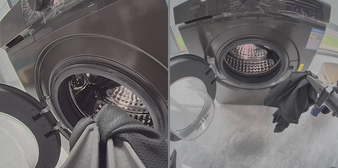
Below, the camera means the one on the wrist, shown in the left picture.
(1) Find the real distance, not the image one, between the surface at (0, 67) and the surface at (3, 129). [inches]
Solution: 92.2 inches.
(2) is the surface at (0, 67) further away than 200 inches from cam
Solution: No.
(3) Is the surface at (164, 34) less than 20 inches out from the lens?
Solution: Yes.
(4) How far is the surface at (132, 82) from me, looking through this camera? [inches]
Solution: 10.5 inches.
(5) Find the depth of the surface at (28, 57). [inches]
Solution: 15.9 inches.
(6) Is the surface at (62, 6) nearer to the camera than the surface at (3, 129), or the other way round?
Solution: The surface at (62, 6).
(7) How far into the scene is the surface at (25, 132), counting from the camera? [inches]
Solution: 17.8 inches.
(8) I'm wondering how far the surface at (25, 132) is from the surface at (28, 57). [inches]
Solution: 9.6 inches.
